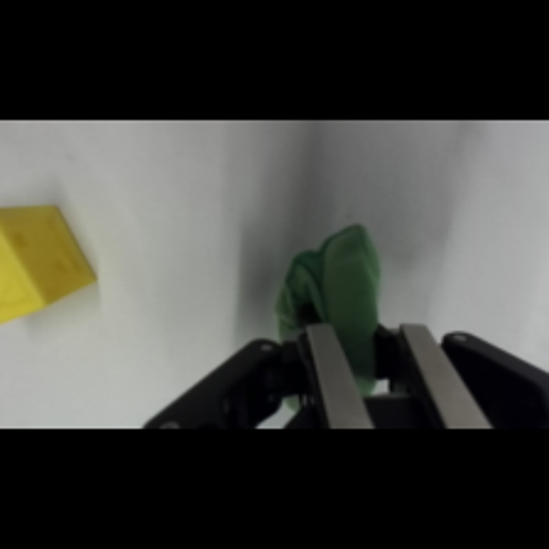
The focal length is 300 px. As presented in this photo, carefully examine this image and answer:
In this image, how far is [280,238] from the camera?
0.663 feet

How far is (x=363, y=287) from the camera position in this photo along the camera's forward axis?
0.128 metres

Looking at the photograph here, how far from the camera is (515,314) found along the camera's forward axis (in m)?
0.228

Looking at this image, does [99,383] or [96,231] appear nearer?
[96,231]

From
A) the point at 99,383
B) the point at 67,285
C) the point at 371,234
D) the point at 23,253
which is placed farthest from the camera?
the point at 99,383

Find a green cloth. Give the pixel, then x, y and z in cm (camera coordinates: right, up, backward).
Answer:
[329, 287], at (2.4, -0.4, -13.0)

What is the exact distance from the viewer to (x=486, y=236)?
0.209 metres

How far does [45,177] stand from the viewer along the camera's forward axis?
7.22 inches

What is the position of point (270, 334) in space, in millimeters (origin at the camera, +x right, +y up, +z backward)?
(-4, -42, -222)

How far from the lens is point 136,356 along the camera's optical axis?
221 mm

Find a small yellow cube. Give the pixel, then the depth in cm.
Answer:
(40, 261), 16.4 cm

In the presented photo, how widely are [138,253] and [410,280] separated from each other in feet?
0.630

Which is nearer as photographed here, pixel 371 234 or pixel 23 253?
pixel 23 253

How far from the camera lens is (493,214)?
8.08 inches

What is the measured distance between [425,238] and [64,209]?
0.241 m

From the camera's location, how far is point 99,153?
181 mm

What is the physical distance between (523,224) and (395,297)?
10.1cm

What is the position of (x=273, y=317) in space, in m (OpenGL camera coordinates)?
(-0.002, -0.029, -0.218)

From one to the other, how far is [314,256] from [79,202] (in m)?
0.155

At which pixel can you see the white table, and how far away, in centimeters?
(172, 197), 19.1 centimeters
